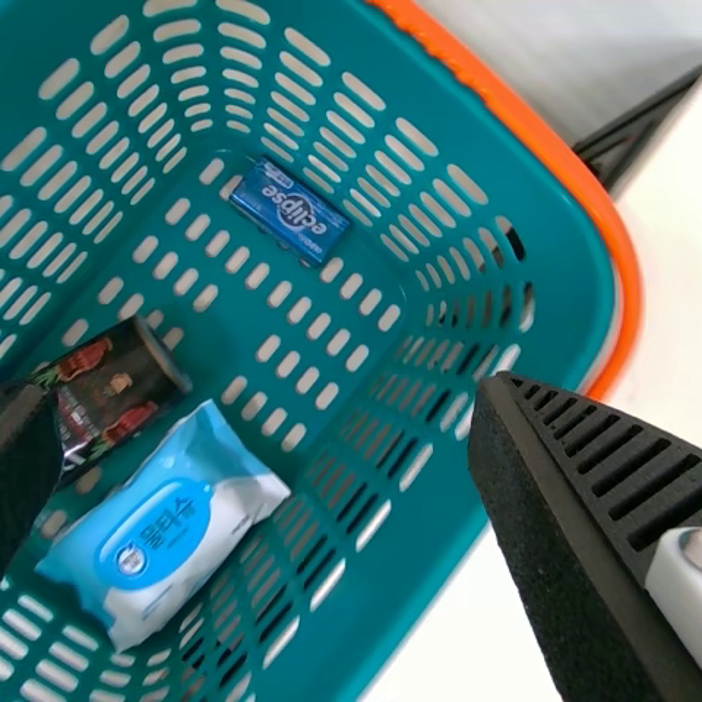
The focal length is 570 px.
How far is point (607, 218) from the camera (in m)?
0.23
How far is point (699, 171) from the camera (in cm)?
28.8
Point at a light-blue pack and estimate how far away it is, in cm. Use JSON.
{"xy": [146, 549], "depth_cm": 33.7}
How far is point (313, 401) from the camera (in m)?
0.41
